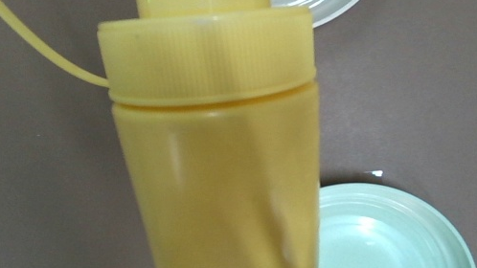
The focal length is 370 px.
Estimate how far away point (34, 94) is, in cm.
28.1
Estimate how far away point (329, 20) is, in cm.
28.1
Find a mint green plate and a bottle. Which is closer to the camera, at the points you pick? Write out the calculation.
Mint green plate: at (400, 262), depth ≈ 29.9 cm
Bottle: at (211, 74), depth ≈ 7.5 cm
Compare the depths: 7.5 < 29.9
Closer: bottle
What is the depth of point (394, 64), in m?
0.287
